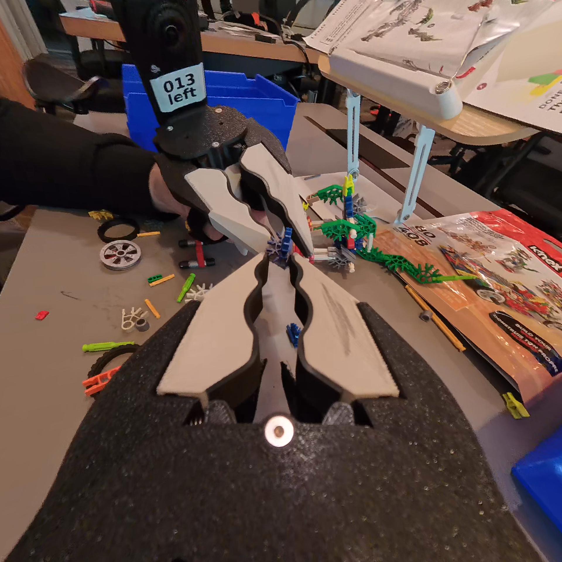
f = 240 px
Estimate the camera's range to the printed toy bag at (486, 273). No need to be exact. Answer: About 31 cm
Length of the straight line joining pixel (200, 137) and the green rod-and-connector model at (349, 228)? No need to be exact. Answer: About 15 cm
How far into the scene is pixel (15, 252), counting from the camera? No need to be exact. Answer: About 34 cm
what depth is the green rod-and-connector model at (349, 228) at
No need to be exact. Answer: About 23 cm
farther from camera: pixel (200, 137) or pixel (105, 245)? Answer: Pixel (105, 245)
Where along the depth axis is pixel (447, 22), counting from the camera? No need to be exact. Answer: About 24 cm
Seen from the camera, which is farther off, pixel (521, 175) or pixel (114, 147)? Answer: Pixel (521, 175)
